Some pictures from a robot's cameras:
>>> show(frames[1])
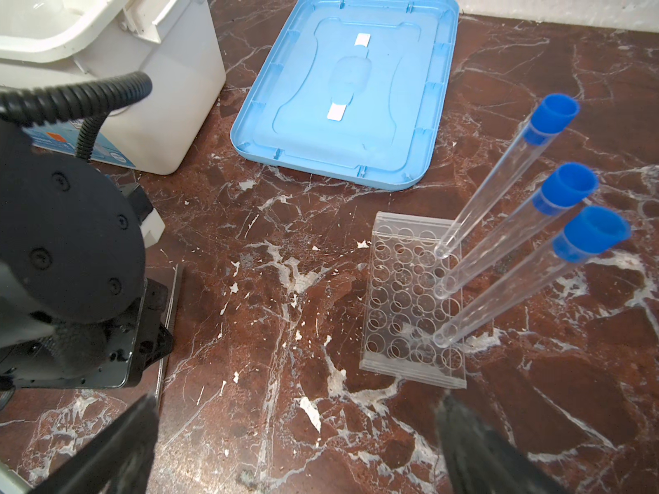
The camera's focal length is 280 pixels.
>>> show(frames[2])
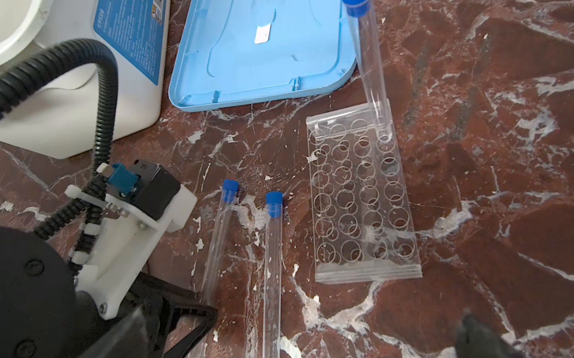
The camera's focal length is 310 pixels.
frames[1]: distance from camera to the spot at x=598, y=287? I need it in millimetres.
286
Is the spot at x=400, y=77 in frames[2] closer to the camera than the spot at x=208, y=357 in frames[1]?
no
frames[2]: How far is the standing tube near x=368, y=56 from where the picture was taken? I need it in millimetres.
181
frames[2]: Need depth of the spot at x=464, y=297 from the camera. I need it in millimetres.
226
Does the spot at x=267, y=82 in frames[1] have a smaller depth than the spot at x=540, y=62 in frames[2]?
no
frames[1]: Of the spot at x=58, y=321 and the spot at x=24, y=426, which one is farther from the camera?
spot at x=24, y=426
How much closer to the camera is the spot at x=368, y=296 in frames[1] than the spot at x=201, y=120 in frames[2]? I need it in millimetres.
108
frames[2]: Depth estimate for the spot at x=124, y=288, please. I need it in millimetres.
204
